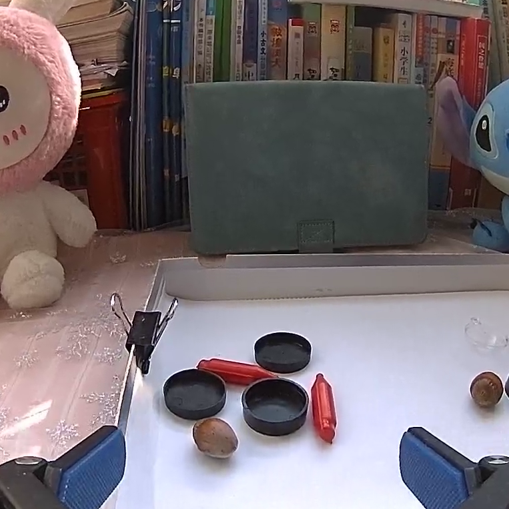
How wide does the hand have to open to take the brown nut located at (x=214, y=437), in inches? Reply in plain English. From the image, the width of the brown nut located at (x=214, y=437) is estimated at 0.8 in.
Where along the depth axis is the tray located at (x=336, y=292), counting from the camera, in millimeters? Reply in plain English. Along the camera's viewing axis, the tray located at (x=336, y=292) is 364 mm out.
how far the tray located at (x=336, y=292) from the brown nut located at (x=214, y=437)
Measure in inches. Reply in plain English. The Euclidean distance from the tray located at (x=336, y=292) to the brown nut located at (x=214, y=437) measures 6.9 in.
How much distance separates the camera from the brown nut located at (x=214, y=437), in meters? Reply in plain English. The estimated depth of the brown nut located at (x=214, y=437) from the camera is 0.223 m.
